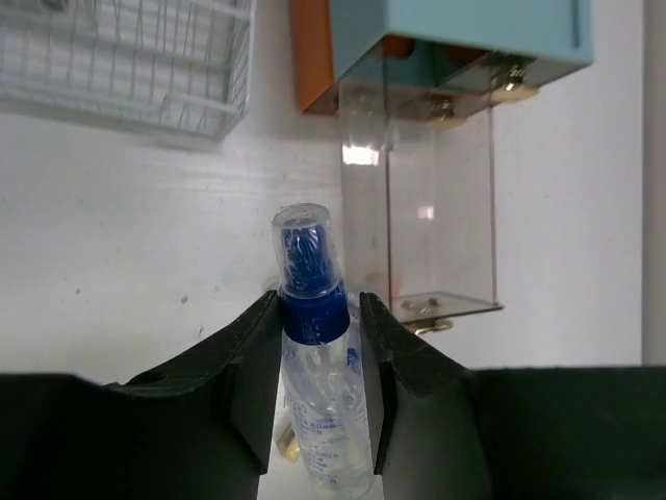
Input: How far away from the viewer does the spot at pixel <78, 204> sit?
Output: About 0.280 metres.
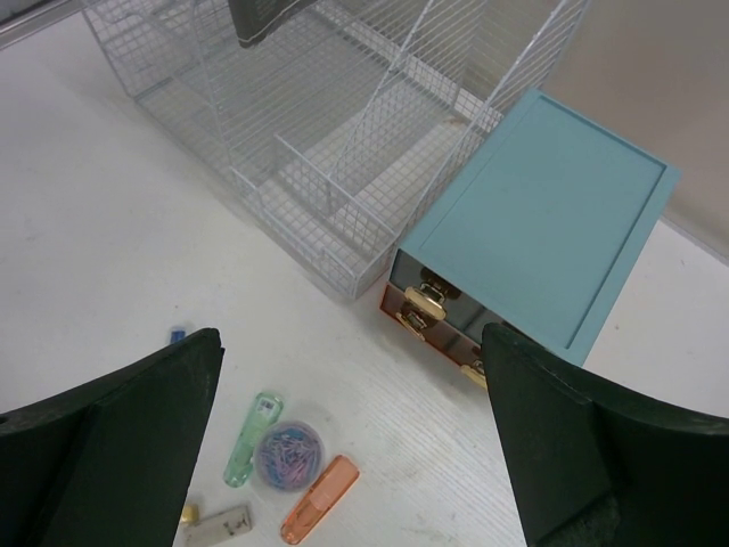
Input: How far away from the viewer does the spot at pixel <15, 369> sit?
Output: About 0.432 metres.
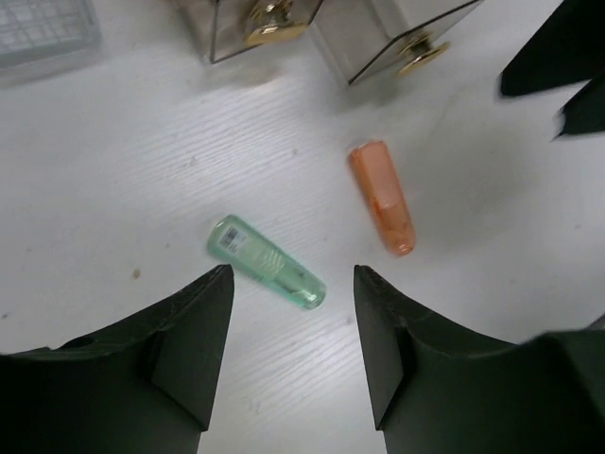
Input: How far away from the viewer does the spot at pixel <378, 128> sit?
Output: About 0.277 metres.
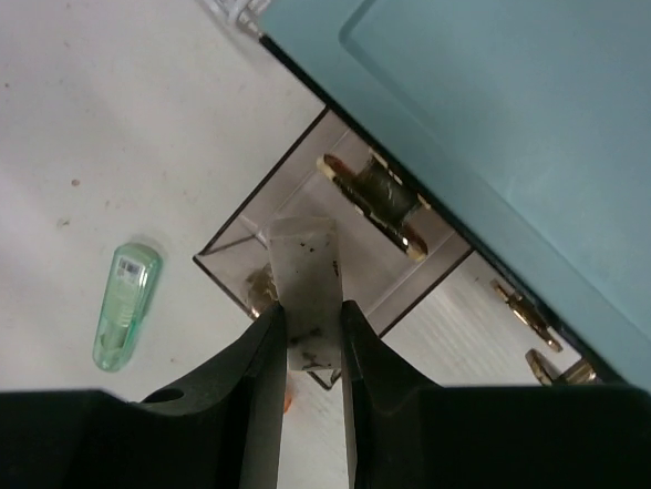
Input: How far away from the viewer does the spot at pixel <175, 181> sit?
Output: About 0.254 metres.
